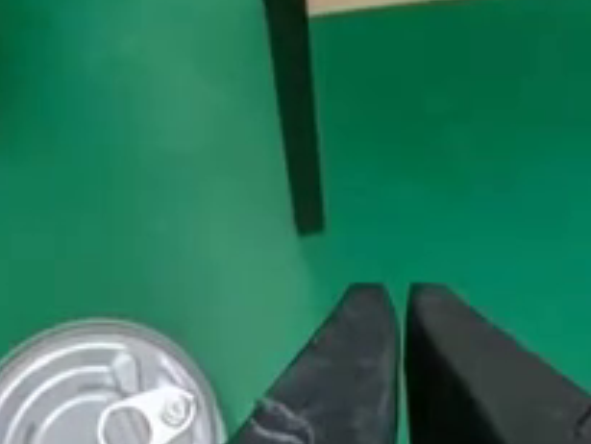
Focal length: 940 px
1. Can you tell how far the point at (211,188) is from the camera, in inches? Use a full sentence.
The point at (211,188) appears at a camera distance of 14.8 inches.
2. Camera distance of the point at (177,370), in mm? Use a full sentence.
The distance from the camera to the point at (177,370) is 313 millimeters.
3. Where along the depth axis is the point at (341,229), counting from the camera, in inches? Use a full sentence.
The camera is separated from the point at (341,229) by 14.4 inches.
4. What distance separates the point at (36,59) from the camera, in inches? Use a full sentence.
Along the camera's viewing axis, the point at (36,59) is 16.1 inches out.
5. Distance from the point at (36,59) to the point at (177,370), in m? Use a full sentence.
The segment joining the point at (177,370) and the point at (36,59) has a length of 0.170 meters.
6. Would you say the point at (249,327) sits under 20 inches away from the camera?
yes
